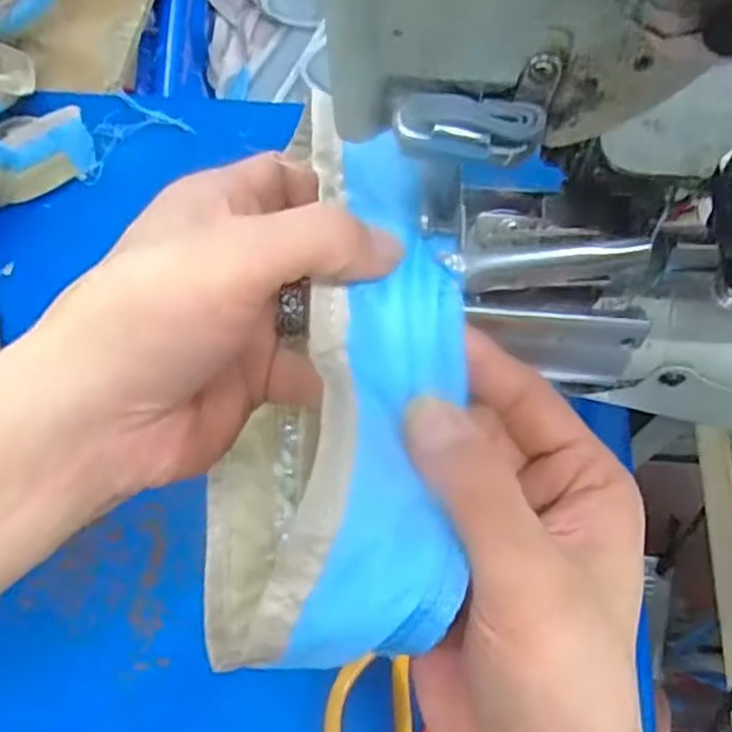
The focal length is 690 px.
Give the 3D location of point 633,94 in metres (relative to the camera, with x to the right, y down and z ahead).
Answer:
(0.059, -0.060, 0.153)

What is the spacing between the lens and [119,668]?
0.417 metres

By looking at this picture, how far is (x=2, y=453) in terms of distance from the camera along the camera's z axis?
0.181 m

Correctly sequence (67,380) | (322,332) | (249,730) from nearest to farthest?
1. (67,380)
2. (322,332)
3. (249,730)

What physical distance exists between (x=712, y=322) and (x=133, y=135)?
1.767 ft

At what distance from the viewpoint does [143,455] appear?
0.204m

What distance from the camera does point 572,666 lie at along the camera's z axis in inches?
7.35

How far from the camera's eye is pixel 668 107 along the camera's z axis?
0.205m

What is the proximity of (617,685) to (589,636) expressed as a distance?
0.062 ft

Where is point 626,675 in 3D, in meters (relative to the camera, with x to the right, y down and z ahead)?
(0.073, 0.087, 0.195)

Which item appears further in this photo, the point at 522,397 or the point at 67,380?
the point at 522,397

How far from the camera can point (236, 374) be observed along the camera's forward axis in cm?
23.9

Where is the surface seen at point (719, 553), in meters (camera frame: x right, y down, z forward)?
(0.202, 0.107, 0.397)

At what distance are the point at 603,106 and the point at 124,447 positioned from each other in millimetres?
153

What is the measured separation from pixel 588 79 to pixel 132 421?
0.475 feet

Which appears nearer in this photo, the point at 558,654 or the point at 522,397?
the point at 558,654

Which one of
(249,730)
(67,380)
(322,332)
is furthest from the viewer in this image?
(249,730)

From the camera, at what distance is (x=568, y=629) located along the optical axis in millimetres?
185

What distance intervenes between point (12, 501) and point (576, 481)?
16.5cm

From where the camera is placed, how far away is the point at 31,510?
193 mm

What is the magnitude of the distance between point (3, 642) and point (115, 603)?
3.24 inches

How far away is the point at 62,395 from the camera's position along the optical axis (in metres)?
0.181

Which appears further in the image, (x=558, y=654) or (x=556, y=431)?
(x=556, y=431)
